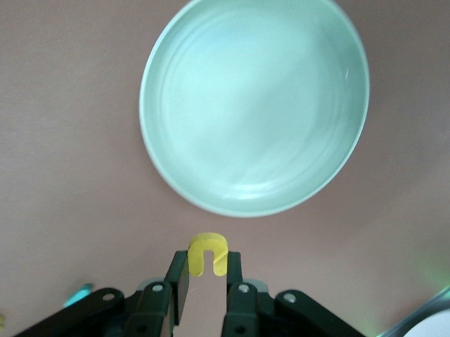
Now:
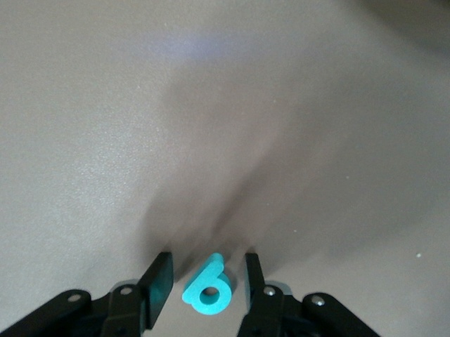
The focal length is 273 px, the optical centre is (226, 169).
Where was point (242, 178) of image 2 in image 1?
[101, 253]
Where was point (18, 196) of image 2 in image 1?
out of view
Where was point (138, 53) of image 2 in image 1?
[44, 195]
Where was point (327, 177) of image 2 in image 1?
[146, 255]
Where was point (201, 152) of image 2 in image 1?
[79, 240]
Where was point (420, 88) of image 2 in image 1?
[194, 222]
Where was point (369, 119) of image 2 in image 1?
[168, 232]
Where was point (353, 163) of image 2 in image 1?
[160, 250]
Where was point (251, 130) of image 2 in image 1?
[106, 233]
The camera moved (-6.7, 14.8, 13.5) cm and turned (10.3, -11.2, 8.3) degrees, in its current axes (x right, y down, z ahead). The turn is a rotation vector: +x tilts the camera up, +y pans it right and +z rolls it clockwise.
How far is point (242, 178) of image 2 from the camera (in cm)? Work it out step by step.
Same point in image 1: (101, 253)
Lens distortion: small
Corrected for the turn = (101, 253) rotated by (-10.3, 11.2, -8.3) degrees = (171, 317)
Parallax in y = 317 − 178 = 139 px
Pixels from centre = 317 − 169 = 148 px
Depth = (focal length × move down − pixels from centre × move ahead) / parallax = (273 × 14.8 − 148 × 13.5) / 139 = (4040.4 − 1998) / 139 = 2042.4 / 139 = 14.7 cm
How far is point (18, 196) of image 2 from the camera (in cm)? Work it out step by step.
Same point in image 1: out of view, so can't triangulate
Estimated depth ≈ 14.6 cm
